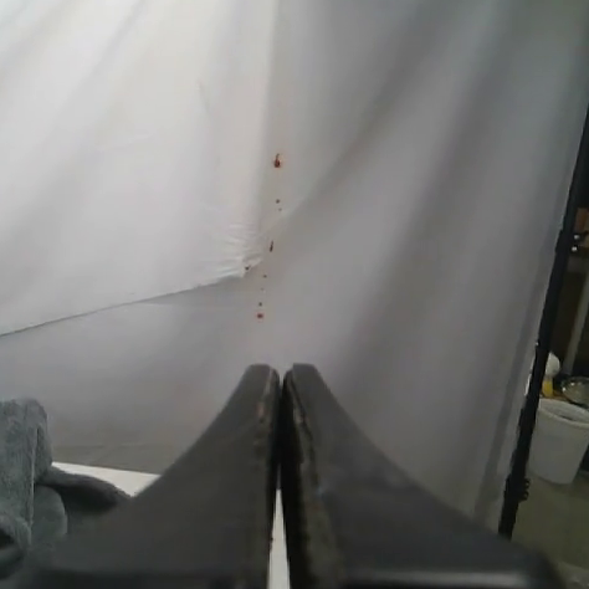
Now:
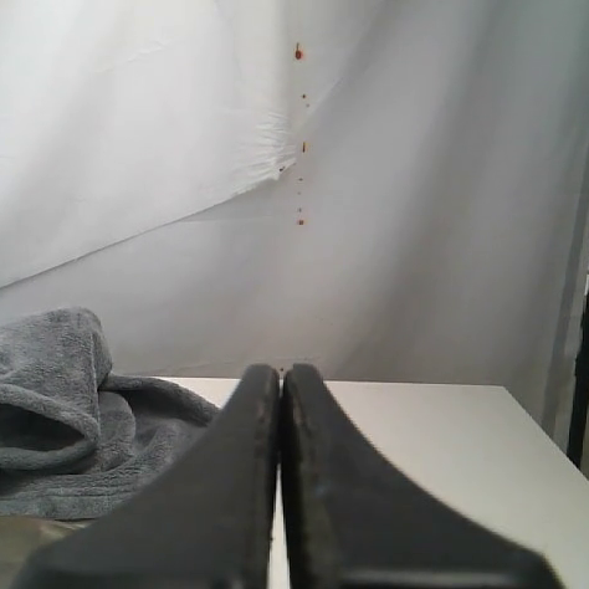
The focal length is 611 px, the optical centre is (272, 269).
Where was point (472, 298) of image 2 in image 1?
[414, 408]
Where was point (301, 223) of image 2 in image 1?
[260, 316]
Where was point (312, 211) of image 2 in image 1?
[272, 307]
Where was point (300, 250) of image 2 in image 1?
[254, 343]
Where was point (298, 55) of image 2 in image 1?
[277, 164]
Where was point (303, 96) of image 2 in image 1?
[277, 201]
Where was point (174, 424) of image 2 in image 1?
hidden
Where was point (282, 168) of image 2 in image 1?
[248, 266]
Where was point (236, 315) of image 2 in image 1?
[184, 399]
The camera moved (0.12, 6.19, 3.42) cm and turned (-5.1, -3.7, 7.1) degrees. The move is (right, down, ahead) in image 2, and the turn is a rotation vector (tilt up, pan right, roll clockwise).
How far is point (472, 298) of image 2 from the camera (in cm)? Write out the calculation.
Same point in image 1: (414, 408)
Lens distortion: small
With the camera's turn undone = (414, 408) rotated by (5.1, 3.7, -7.1) degrees = (467, 333)
Parallax in y = 333 - 298 = 35 px
Pixels from centre = 333 - 269 = 64 px
Depth = (focal length * move down - pixels from centre * move ahead) / parallax = (611 * 6.19 - 64 * 3.42) / 35 = (3782.09 - 218.88) / 35 = 3563.21 / 35 = 101.8 cm
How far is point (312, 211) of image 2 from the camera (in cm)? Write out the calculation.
Same point in image 1: (272, 307)
Lens distortion: small
With the camera's turn undone = (272, 307) rotated by (5.1, 3.7, -7.1) degrees = (313, 250)
Parallax in y = 250 - 211 = 39 px
Pixels from centre = 250 - 269 = -19 px
Depth = (focal length * move down - pixels from centre * move ahead) / parallax = (611 * 6.19 - (-19) * 3.42) / 39 = (3782.09 - (-64.98)) / 39 = 3847.07 / 39 = 98.6 cm
